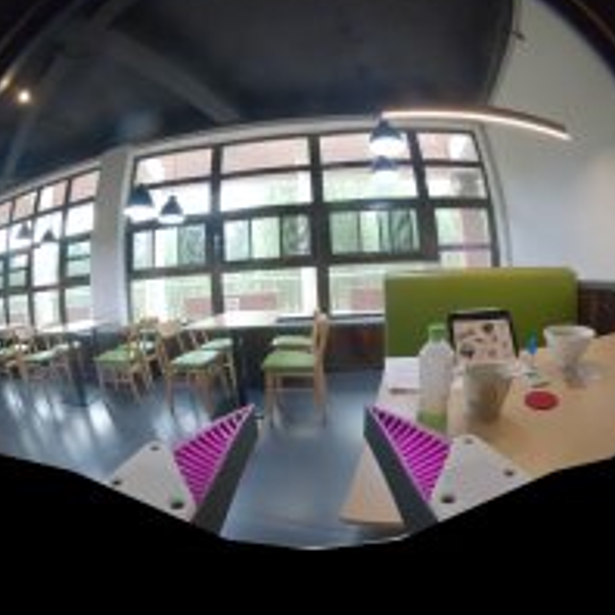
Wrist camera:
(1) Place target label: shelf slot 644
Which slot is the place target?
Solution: The place target is shelf slot 644.
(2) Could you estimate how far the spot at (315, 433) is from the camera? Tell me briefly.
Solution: It's about 183cm away.
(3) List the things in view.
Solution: Tables, chairs, windows, hanging lamps, green bench, bottle, cups, gripper fingers
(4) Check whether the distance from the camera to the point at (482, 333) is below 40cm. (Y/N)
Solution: N.
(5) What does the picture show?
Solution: A gripper faces a café-like room with wooden tables, green-seated chairs, large windows, and a table holding a bottle and cups.
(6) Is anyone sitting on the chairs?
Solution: No, the chairs are empty.
